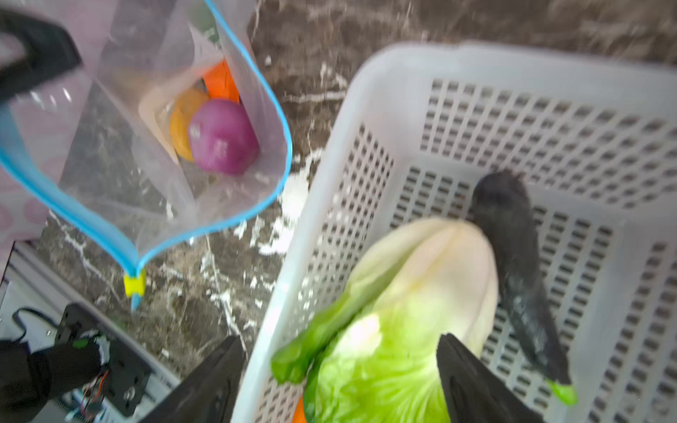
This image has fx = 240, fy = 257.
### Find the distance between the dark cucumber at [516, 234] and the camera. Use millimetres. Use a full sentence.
Relative to the camera, the dark cucumber at [516, 234] sits at a depth of 182 millimetres.

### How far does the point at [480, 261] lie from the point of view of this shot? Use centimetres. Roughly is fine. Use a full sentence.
The distance from the camera to the point at [480, 261] is 16 centimetres.

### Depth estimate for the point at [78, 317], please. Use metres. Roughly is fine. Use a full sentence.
The distance from the camera to the point at [78, 317] is 0.37 metres.

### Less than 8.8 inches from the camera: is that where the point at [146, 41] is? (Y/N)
N

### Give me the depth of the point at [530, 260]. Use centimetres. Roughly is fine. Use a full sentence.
The distance between the lens and the point at [530, 260] is 18 centimetres.

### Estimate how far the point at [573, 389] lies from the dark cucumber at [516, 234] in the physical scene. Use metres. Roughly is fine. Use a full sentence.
The distance of the dark cucumber at [516, 234] from the point at [573, 389] is about 0.11 metres.

